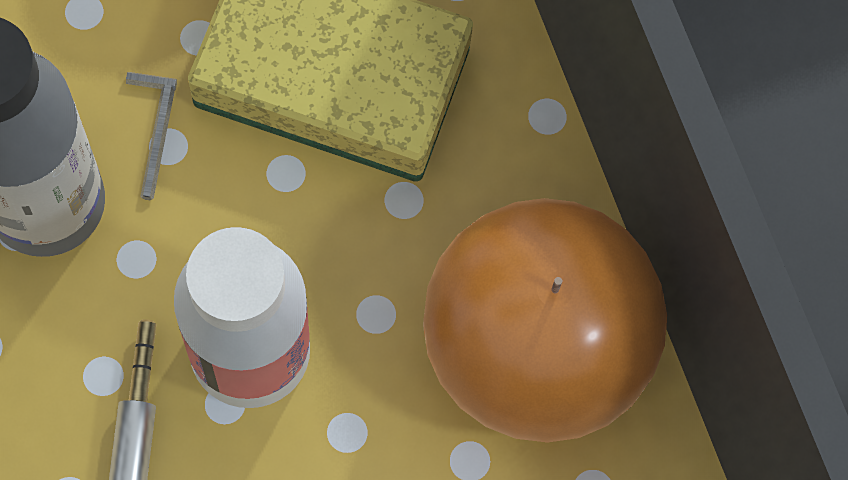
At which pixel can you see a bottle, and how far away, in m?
[243, 318], 0.618 m

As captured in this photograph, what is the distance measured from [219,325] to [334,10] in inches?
5.87

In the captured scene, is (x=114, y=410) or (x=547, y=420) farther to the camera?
(x=114, y=410)

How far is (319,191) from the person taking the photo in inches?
28.78

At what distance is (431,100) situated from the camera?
2.345 feet

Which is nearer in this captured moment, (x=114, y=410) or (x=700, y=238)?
(x=700, y=238)

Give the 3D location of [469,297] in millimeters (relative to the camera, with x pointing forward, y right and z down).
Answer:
(651, 15, 18)

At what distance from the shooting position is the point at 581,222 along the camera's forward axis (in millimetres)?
660

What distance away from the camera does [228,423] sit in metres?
0.705

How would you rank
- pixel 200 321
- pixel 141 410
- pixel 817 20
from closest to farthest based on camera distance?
pixel 200 321
pixel 141 410
pixel 817 20

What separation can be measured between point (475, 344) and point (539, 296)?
0.026 m

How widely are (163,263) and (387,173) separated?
0.285ft

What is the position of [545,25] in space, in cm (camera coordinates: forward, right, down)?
(75.2, 4.5, -8.0)

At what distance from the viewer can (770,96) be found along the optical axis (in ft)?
2.443

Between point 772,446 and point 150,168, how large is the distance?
0.245 m

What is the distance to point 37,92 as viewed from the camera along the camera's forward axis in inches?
24.36

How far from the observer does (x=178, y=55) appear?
74.5 centimetres

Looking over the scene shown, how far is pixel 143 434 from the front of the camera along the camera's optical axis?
691 millimetres

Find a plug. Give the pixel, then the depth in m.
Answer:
(136, 414), 0.691 m
